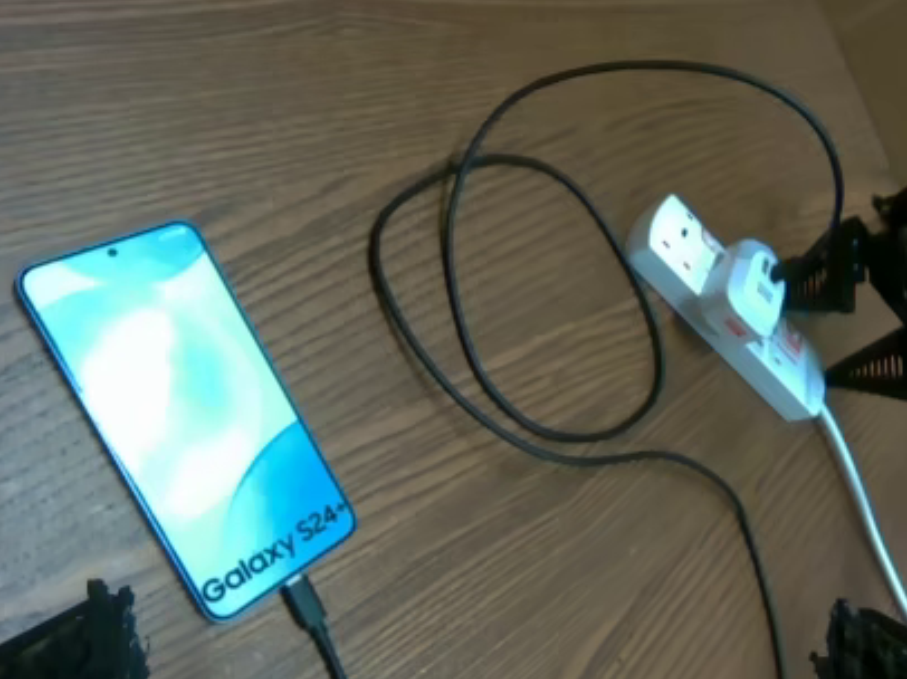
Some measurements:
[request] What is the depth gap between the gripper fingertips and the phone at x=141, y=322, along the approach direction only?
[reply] Roughly 0.203 m.
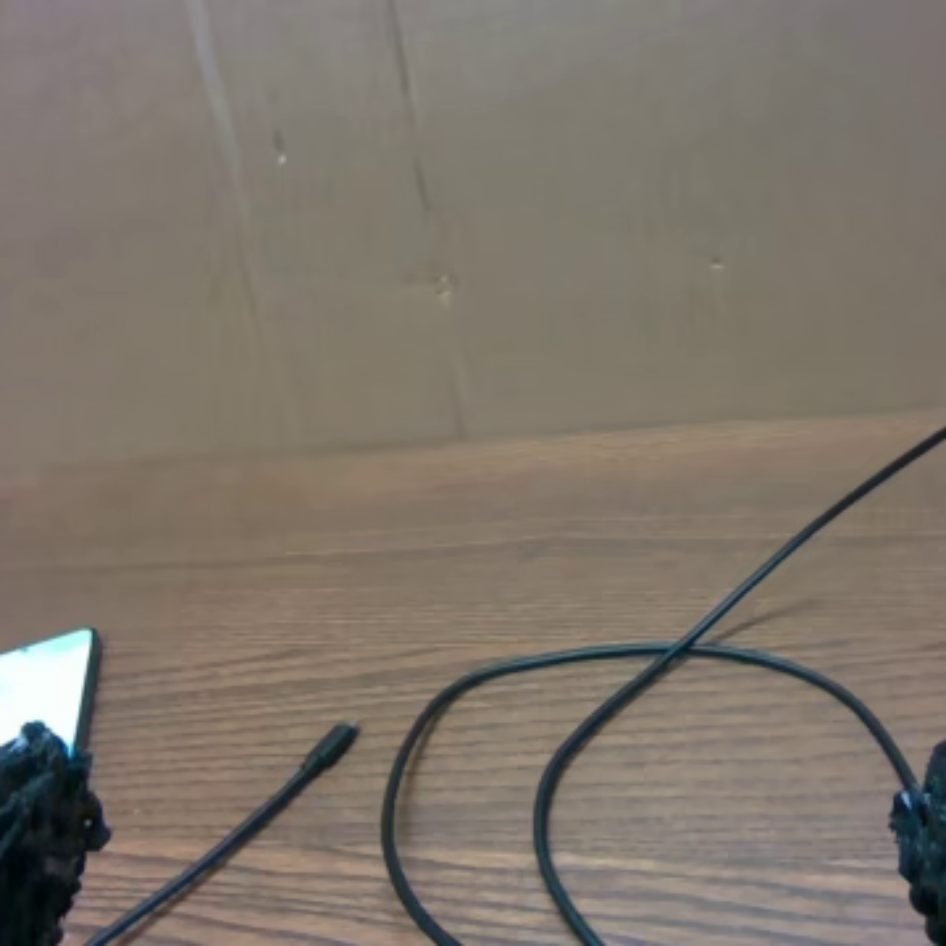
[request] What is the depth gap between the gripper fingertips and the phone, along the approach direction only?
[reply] Roughly 0.274 m.
